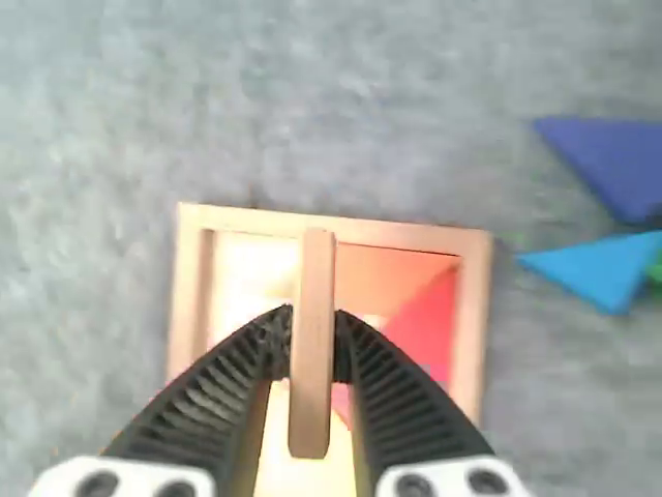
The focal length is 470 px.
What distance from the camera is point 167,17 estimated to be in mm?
202

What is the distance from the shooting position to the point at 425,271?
17.1 cm

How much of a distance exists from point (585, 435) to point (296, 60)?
179mm

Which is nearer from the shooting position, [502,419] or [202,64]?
[502,419]

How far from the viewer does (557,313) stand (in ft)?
0.559

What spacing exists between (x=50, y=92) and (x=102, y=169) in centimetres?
4.6

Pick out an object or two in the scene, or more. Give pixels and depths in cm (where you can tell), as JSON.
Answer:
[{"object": "light blue triangle", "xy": [600, 266], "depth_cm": 15.7}, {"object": "dark blue triangle", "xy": [611, 156], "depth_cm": 15.8}, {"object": "square wooden tray", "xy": [331, 223]}]

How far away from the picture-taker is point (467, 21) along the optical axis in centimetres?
17.5

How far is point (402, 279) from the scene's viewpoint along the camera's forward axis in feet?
0.566

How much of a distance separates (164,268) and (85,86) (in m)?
0.091

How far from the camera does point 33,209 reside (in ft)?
0.708

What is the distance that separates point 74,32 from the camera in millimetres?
211

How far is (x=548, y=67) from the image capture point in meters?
0.171

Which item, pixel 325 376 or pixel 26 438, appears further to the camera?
pixel 26 438

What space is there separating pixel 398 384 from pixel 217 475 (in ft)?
0.135

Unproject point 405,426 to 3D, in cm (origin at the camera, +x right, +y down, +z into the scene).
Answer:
(1.2, 3.3, 8.8)

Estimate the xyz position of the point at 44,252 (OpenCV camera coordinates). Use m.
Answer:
(-0.136, 0.001, 0.215)

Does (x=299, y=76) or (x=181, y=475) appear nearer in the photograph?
(x=181, y=475)
